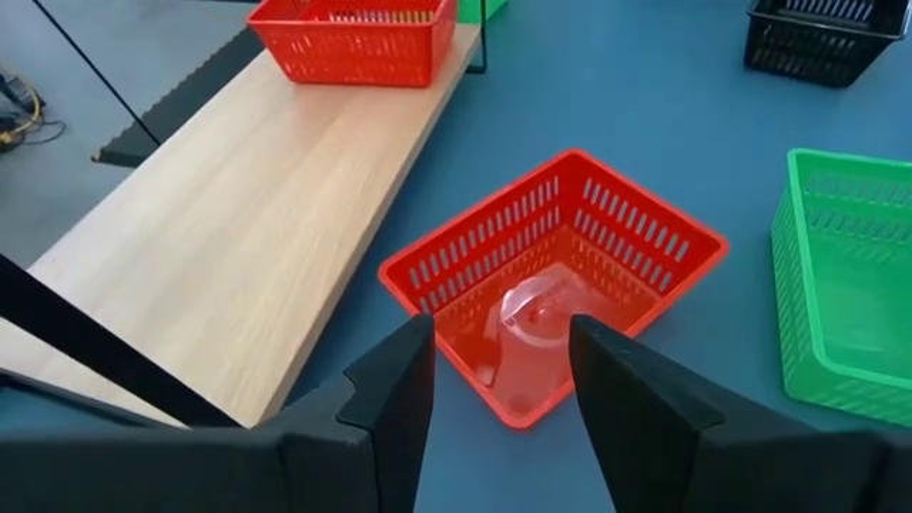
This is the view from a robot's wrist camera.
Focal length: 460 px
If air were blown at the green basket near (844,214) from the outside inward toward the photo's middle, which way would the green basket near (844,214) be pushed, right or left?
left
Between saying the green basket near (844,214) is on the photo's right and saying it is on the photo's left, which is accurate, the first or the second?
the first
